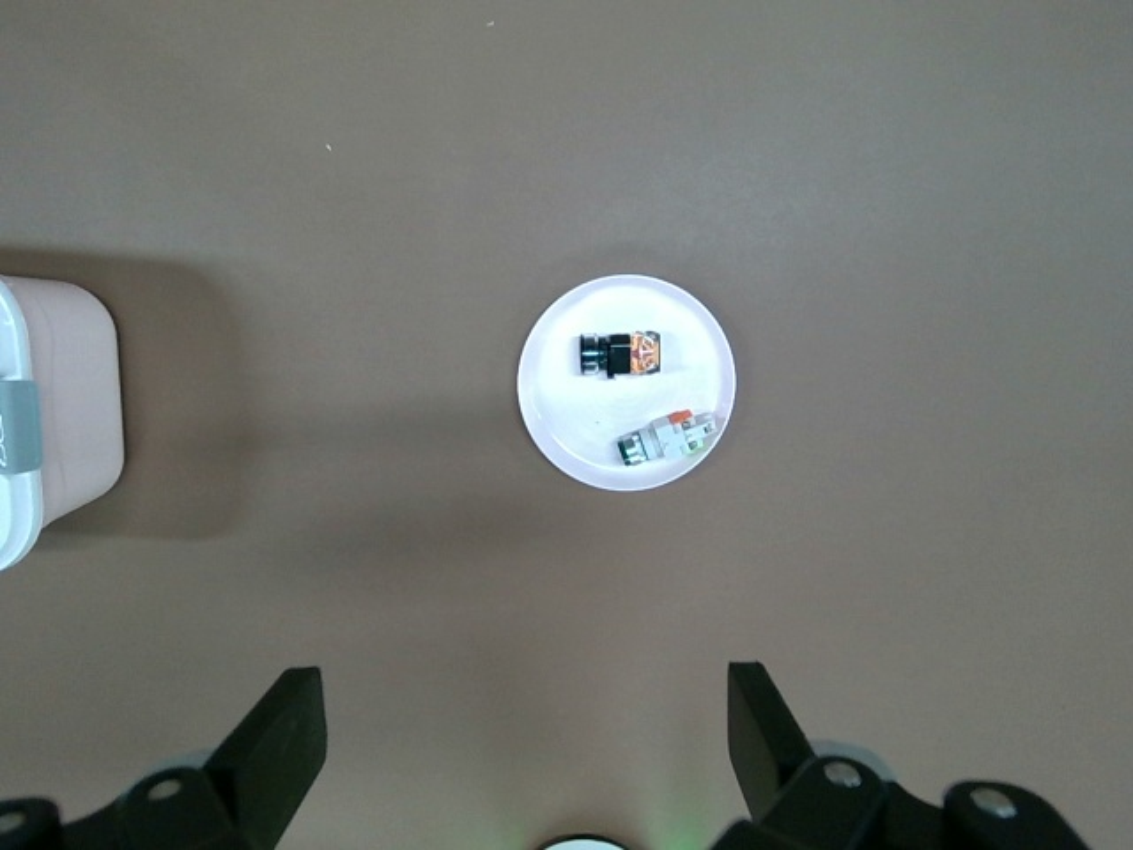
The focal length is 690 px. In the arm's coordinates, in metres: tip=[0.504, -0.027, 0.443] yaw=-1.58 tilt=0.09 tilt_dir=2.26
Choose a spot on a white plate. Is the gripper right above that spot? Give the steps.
White plate: at (585, 425)
Spot straight below the gripper: (587, 408)
Offset right in the image ≈ -0.003 m
Offset up in the image ≈ -0.015 m
Image right, in the arm's axes = (cos(yaw), sin(yaw)) = (cos(-1.58), sin(-1.58)) = (-0.009, -1.000)
Image up, in the arm's axes = (-sin(yaw), cos(yaw)) = (1.000, -0.009)
Move = offset right × image right + offset up × image up = -0.003 × (-0.009, -1.000) + (-0.015) × (1.000, -0.009) = (-0.015, 0.003) m
Target = tip + move = (0.504, -0.027) + (-0.015, 0.003) = (0.489, -0.024) m
Distance to move = √((-0.015)² + 0.003²) = 0.015 m
Lined up (within 0.02 m)? 0.015 < 0.02, so yes
